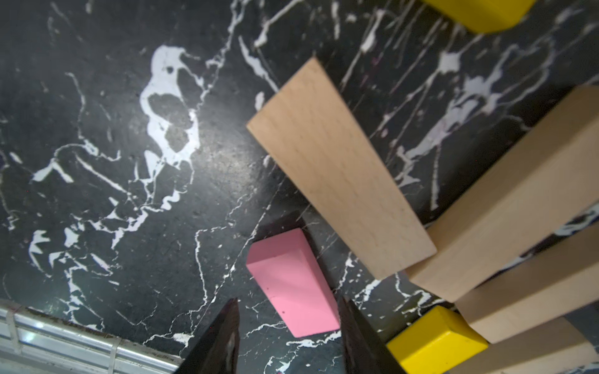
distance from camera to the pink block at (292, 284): 4 inches
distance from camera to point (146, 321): 6 inches
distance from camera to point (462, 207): 4 inches
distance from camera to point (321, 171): 3 inches
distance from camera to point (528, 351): 5 inches
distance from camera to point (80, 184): 4 inches
